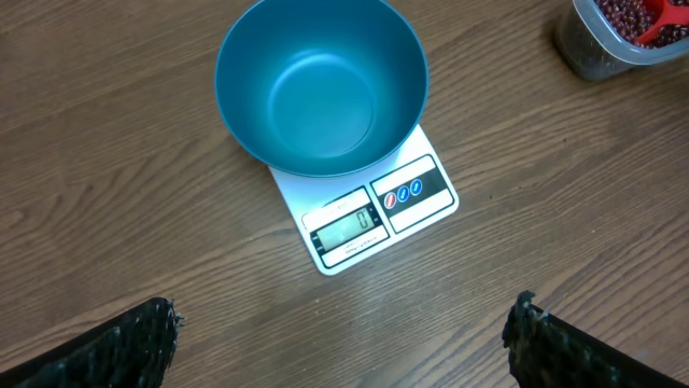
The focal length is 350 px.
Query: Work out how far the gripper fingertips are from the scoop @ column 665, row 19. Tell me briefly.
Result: Straight-line range from the fingertips to the scoop @ column 665, row 19: 0.446 meters.
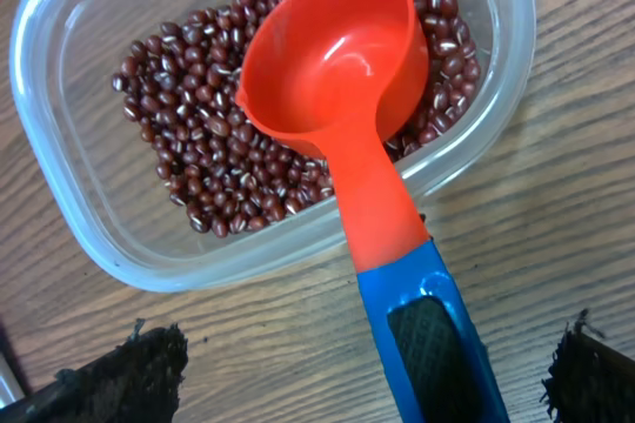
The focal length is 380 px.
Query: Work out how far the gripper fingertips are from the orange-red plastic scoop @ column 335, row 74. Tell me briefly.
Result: Straight-line range from the fingertips to the orange-red plastic scoop @ column 335, row 74: 0.101 meters.
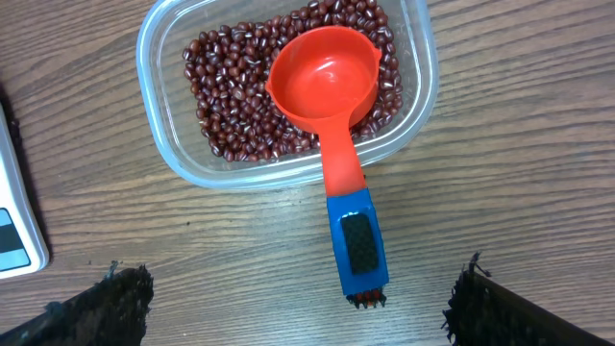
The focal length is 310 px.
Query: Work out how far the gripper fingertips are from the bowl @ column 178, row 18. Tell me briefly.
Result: Straight-line range from the fingertips to the bowl @ column 178, row 18: 0.166 meters.
